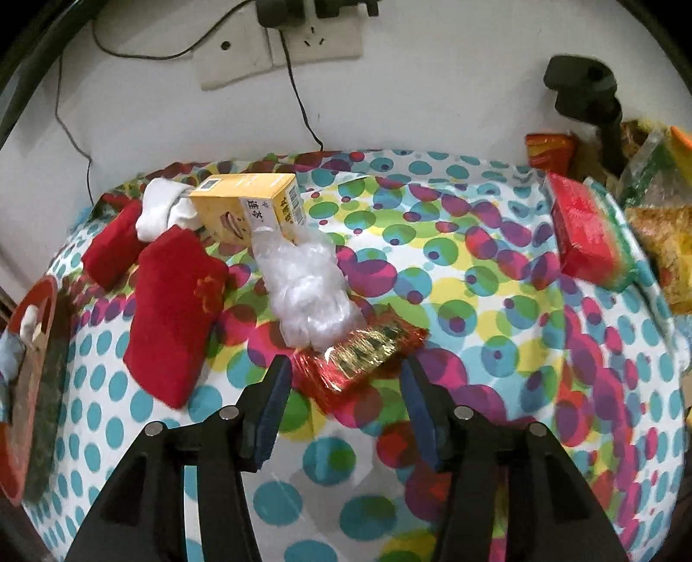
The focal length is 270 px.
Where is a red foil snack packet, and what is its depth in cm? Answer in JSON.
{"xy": [328, 377], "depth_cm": 11.5}
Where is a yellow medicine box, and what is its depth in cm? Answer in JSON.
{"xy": [234, 205], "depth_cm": 16.0}
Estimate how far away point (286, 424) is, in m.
0.117
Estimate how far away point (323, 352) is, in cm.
12.5
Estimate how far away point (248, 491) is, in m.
0.096
